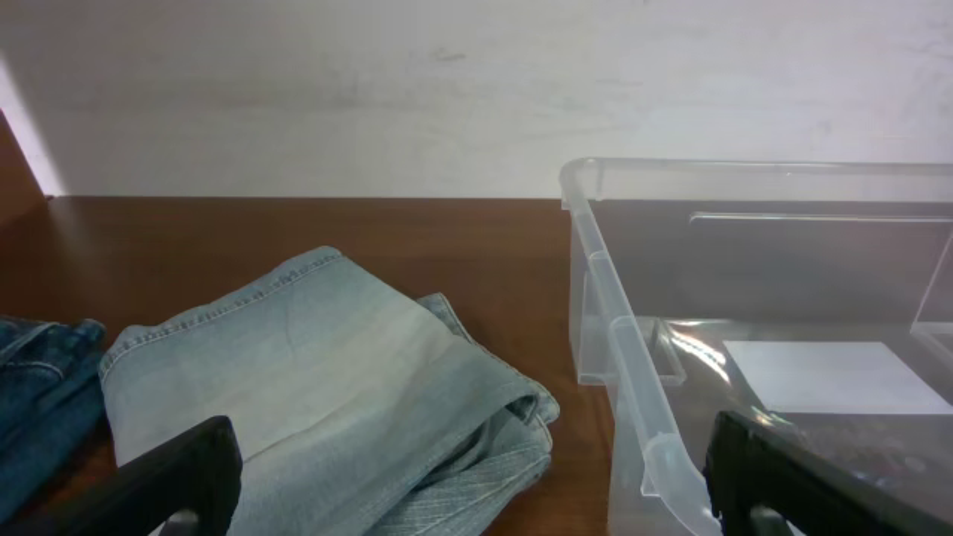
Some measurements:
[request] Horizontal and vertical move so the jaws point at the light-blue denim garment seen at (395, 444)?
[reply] Left by 4.1 centimeters; down by 11.4 centimeters.
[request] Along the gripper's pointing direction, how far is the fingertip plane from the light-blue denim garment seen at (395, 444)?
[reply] Around 10.9 centimeters.
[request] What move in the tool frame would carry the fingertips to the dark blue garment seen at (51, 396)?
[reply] Left by 24.9 centimeters; down by 11.7 centimeters; forward by 14.6 centimeters.
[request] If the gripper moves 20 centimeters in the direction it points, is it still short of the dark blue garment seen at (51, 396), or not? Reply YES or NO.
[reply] NO.
